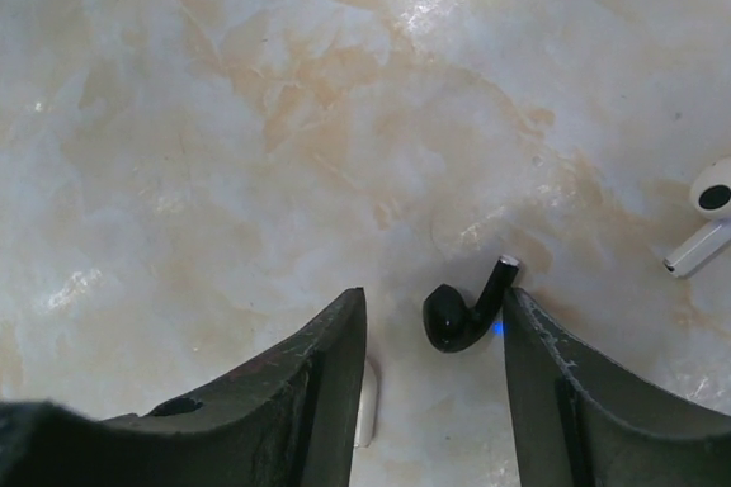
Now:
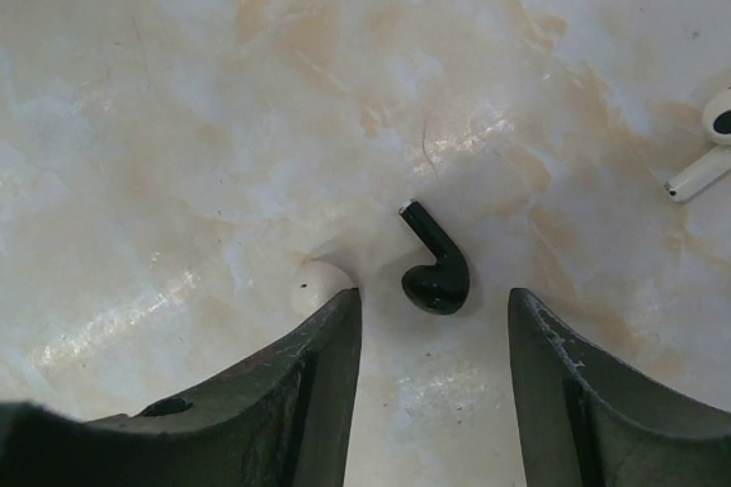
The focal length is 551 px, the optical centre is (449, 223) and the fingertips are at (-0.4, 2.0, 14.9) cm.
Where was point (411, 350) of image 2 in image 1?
[432, 435]
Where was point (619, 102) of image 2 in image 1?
[612, 183]
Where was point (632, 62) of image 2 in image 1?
[620, 146]
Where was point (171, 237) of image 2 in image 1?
[211, 328]
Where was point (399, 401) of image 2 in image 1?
[422, 486]
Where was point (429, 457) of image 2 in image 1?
out of view
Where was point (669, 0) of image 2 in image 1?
[649, 86]
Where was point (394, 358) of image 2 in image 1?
[415, 442]
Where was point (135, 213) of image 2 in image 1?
[179, 307]
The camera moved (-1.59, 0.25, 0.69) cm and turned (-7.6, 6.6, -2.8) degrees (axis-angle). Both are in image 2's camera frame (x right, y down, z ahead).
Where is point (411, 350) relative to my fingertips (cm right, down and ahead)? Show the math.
Match in image 1: (432, 435)
Lens distortion: small
With the camera's turn undone = (432, 435) rotated by (7.6, -6.6, 2.8) degrees = (362, 354)
Disparity in x = 362 - 411 = -49 px
Pixels from centre = 362 - 449 = -87 px
Depth = (focal length * move right - pixels from centre * move ahead) / disparity = (551 * (-1.59) - (-87) * 0.69) / (-49) = (-876.09 - (-60.03)) / (-49) = -816.06 / (-49) = 16.7 cm
Right of the camera = (x - centre x) * depth / focal length = (411 - 449) * 16.7 / 551 = -1.2 cm
Down from the camera = (y - centre y) * depth / focal length = (350 - 223) * 16.7 / 551 = 3.8 cm
Offset = (right, down, depth) - fingertips = (-1.2, 3.8, 16.7) - (-0.4, 2.0, 14.9) = (-0.8, 1.8, 1.8) cm
Between the fingers? no
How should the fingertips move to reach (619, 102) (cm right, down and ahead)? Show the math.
Match in image 1: (612, 183)
Lens distortion: small
With the camera's turn undone = (612, 183) rotated by (7.6, -6.6, 2.8) degrees = (551, 117)
Disparity in x = 551 - 619 = -68 px
Pixels from centre = 551 - 449 = 102 px
Depth = (focal length * move right - pixels from centre * move ahead) / disparity = (551 * (-1.59) - 102 * 0.69) / (-68) = (-876.09 - 70.38) / (-68) = -946.47 / (-68) = 13.9 cm
Right of the camera = (x - centre x) * depth / focal length = (619 - 449) * 13.9 / 551 = 4.3 cm
Down from the camera = (y - centre y) * depth / focal length = (102 - 223) * 13.9 / 551 = -3.1 cm
Offset = (right, down, depth) - fingertips = (4.3, -3.1, 13.9) - (-0.4, 2.0, 14.9) = (4.7, -5.1, -1.0) cm
Between the fingers? no
